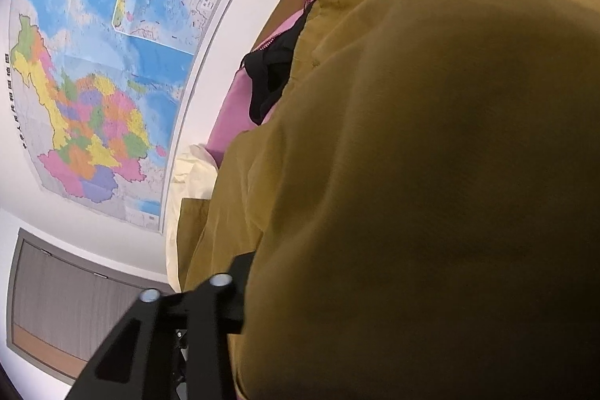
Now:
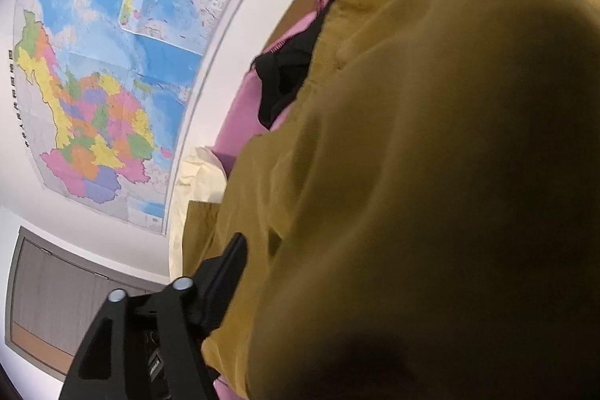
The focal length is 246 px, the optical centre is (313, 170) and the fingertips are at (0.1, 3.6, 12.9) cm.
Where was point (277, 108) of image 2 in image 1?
[266, 106]
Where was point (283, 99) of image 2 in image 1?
[271, 96]
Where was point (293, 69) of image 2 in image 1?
[280, 66]
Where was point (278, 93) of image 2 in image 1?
[266, 90]
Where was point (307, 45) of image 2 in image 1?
[291, 43]
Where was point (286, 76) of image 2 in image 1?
[274, 73]
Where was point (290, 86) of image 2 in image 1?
[278, 83]
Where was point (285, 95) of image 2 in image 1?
[273, 92]
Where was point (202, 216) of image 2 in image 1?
[196, 213]
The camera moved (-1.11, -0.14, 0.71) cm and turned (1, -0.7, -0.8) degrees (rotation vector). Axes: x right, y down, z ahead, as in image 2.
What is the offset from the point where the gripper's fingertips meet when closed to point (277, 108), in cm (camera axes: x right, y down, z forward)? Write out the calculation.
In image 1: (266, 106)
Lens distortion: small
Corrected for the turn = (266, 106) rotated by (-1, 0.7, 0.8) degrees = (270, 110)
Shift in x = 270 - 277 = -7 px, too small to triangulate
Depth ≈ 34.5 cm
Right of the camera ≈ -5.2 cm
Down from the camera ≈ -8.9 cm
From the fingertips = (right, down, depth) - fingertips = (-5.2, -8.9, 34.5) - (0.1, 3.6, 12.9) = (-5.3, -12.5, 21.6) cm
Between the fingers? no
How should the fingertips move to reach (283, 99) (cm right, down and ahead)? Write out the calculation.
In image 1: (271, 96)
Lens distortion: small
Corrected for the turn = (271, 96) rotated by (-1, 0.7, 0.8) degrees = (275, 100)
Shift in x = 275 - 283 = -8 px, too small to triangulate
Depth ≈ 33.5 cm
Right of the camera ≈ -4.1 cm
Down from the camera ≈ -10.0 cm
From the fingertips = (right, down, depth) - fingertips = (-4.1, -10.0, 33.5) - (0.1, 3.6, 12.9) = (-4.2, -13.6, 20.6) cm
Between the fingers? no
